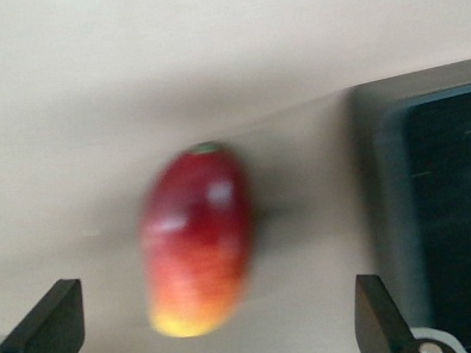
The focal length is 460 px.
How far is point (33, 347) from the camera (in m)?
0.117
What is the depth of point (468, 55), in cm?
31.1
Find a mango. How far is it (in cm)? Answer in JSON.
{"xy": [197, 240], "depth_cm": 25.8}
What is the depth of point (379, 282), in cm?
14.2
